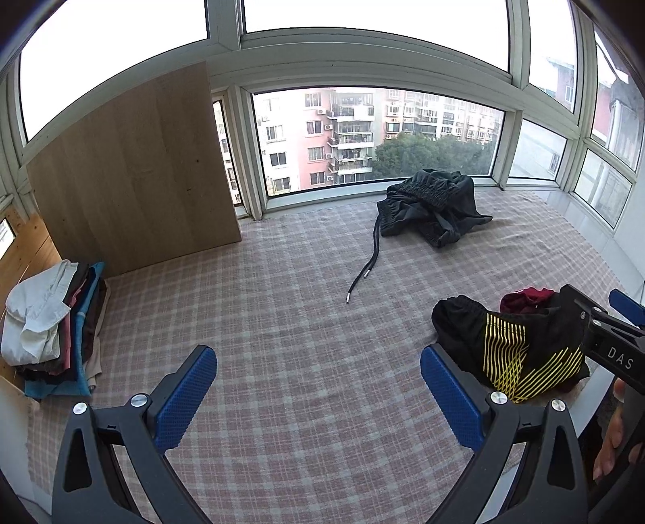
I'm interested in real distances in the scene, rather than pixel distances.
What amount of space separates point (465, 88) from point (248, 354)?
0.811 m

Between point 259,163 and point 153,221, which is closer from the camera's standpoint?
point 153,221

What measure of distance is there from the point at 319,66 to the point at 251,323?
0.514 meters

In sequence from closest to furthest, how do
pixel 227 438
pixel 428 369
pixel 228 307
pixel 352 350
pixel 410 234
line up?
pixel 428 369 < pixel 227 438 < pixel 352 350 < pixel 228 307 < pixel 410 234

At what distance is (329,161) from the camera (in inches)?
24.00

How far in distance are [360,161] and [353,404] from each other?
0.591 meters

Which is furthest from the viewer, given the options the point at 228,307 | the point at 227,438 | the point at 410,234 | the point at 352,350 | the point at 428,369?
the point at 410,234

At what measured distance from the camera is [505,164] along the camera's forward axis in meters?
0.670

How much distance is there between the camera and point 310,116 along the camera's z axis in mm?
513

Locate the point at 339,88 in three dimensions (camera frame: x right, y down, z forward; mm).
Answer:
(47, -446, 472)

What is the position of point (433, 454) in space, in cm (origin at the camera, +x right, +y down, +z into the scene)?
(14.7, 23.4, 23.1)

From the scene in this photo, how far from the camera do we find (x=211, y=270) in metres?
0.490

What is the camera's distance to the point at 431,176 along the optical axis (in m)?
0.574

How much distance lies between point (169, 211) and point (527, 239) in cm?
92.3

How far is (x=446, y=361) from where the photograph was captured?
89 millimetres

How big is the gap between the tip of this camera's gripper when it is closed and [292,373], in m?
0.230

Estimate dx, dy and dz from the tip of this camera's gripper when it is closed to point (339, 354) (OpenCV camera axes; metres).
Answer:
(0.029, 0.085, 0.218)

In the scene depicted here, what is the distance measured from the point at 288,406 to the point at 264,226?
1.380 ft

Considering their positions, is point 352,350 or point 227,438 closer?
point 227,438

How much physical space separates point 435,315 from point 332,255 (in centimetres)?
23.5

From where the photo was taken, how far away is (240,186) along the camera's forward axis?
555mm

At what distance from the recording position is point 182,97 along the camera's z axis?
0.323m

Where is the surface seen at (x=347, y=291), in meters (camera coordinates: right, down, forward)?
(0.049, 0.031, 0.432)

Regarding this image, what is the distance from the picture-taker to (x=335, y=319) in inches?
15.45

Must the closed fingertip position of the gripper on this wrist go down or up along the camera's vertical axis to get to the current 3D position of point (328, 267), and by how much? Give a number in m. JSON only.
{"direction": "up", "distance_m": 0.047}

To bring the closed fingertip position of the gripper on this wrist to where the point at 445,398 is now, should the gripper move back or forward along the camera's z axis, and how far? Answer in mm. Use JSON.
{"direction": "back", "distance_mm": 50}
